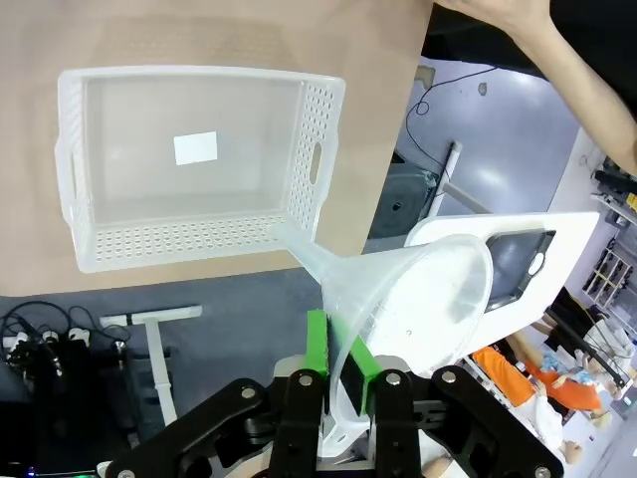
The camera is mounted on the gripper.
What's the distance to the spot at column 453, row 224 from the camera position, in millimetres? 728 millimetres or so.
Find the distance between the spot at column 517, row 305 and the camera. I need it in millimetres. Somewhere near 1200 millimetres.
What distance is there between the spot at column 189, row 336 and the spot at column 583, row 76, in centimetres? About 182.5 centimetres, straight-line.
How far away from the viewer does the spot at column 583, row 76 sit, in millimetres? About 303 millimetres from the camera.
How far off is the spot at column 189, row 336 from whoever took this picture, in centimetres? 170.3 centimetres.
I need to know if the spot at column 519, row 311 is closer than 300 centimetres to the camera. Yep.
